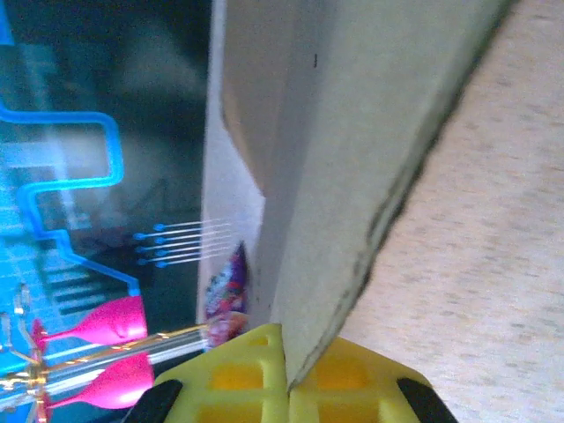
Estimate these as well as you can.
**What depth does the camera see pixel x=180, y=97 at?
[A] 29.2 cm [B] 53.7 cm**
B

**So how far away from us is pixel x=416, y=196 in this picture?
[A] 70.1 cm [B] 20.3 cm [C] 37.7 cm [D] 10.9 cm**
B

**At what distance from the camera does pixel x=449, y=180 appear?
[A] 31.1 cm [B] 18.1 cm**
B

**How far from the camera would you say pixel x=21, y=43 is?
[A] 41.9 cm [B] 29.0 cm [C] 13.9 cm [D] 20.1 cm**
A

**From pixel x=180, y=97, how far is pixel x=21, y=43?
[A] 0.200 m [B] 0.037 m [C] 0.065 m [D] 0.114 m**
A

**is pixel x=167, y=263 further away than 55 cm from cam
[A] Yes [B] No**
A

